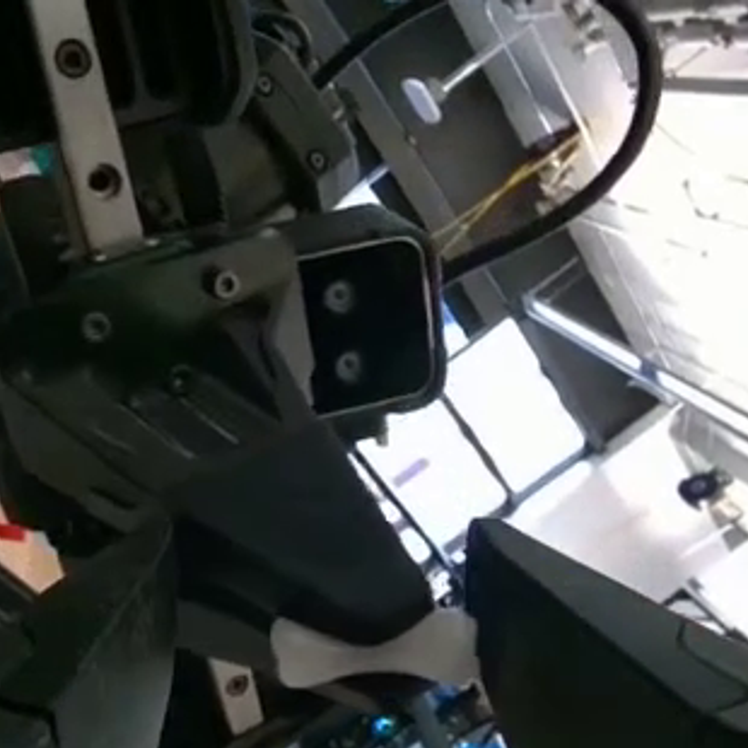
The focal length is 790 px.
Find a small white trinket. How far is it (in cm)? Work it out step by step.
Position in the image: (348, 650)
Edge pixels: (271, 649), (474, 649)
Apparent size = 474 − 271 = 203 px
Physical size ≈ 2.6 cm
Depth = focal length × physical size / apparent size = 790 × 2.6 / 203 = 10.1 cm
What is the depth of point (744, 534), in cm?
454.5
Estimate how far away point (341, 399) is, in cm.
20.1
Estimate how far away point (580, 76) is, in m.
3.666
